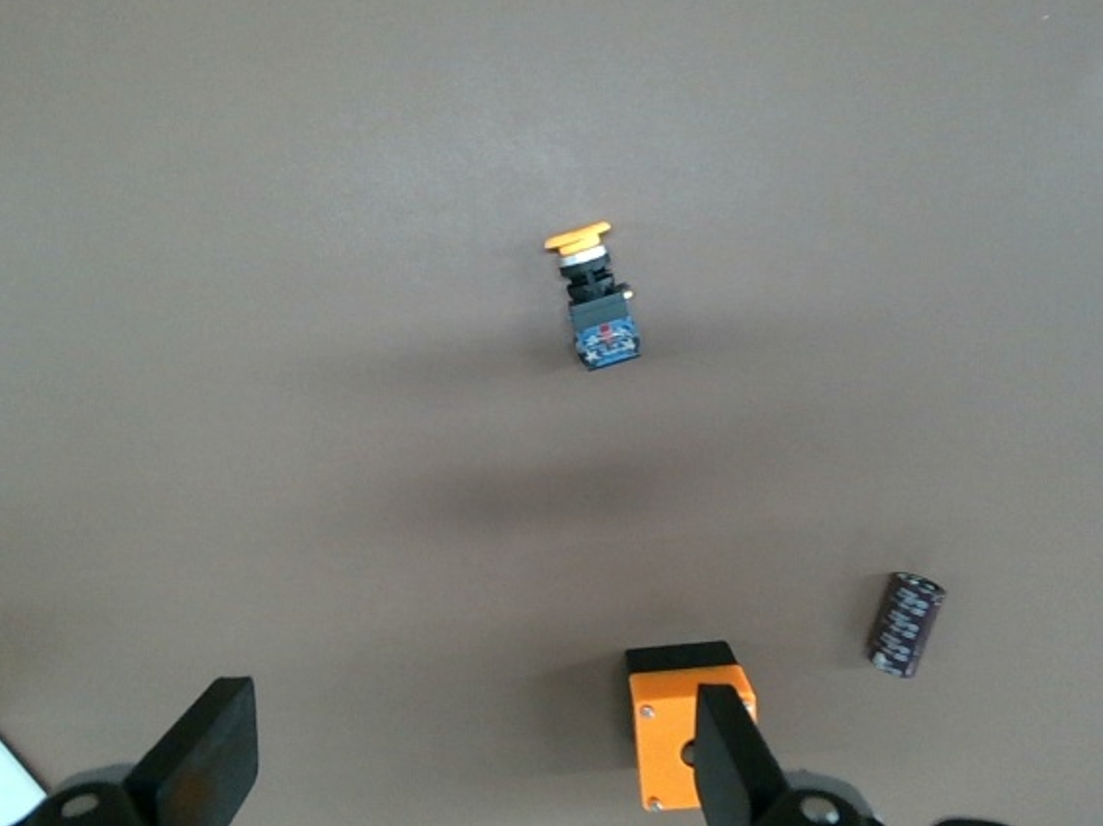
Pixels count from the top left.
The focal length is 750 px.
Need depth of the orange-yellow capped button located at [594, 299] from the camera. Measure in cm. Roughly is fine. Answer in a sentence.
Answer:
The orange-yellow capped button located at [594, 299] has a depth from the camera of 43 centimetres.
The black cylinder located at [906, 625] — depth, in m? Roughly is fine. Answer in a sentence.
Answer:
Looking through the camera, the black cylinder located at [906, 625] is about 0.48 metres away.
